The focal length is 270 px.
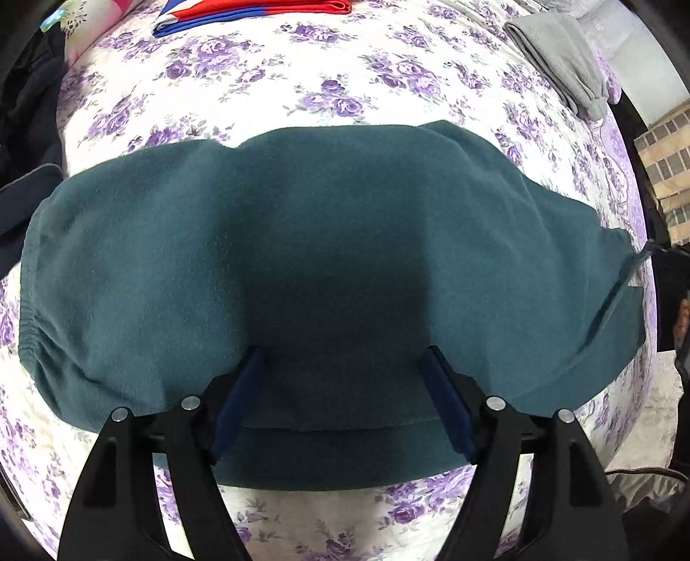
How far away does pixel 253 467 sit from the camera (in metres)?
0.092

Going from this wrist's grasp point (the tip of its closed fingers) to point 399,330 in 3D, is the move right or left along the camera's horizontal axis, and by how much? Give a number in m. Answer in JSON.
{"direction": "right", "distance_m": 0.025}

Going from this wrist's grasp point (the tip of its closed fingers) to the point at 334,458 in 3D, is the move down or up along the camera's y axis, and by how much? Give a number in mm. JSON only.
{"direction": "down", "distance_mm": 43}

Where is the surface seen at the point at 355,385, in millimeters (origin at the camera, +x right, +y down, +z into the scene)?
(5, 42, 105)

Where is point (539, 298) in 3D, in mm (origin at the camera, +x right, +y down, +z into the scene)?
(131, 9, 140)

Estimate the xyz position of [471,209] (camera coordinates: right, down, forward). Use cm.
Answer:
(6.9, -4.0, 12.5)

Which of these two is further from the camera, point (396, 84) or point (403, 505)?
point (396, 84)

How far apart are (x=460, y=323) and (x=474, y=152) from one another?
10.4 cm

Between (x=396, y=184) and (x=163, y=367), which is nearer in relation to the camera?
(x=163, y=367)

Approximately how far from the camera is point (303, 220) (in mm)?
104

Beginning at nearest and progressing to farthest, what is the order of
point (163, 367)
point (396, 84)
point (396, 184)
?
point (163, 367) < point (396, 184) < point (396, 84)

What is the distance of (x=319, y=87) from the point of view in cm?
14.0

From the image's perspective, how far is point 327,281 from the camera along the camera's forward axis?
0.345ft

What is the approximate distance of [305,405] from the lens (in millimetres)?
100

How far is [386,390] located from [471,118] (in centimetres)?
21.2

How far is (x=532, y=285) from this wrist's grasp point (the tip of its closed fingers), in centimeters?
12.7

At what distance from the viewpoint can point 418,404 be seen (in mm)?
109

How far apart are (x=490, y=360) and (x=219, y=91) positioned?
23.2cm

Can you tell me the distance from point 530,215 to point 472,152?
6.1 centimetres

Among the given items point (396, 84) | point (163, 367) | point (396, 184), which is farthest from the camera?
point (396, 84)

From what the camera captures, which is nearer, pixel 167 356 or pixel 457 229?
pixel 167 356

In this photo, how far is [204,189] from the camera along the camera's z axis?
0.317 feet

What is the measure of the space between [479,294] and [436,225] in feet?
0.140

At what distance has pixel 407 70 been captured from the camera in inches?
6.41

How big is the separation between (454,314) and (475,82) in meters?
0.249

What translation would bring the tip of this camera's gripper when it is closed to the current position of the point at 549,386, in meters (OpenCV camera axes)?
(0.146, 0.037, 0.004)

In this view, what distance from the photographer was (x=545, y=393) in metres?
0.132
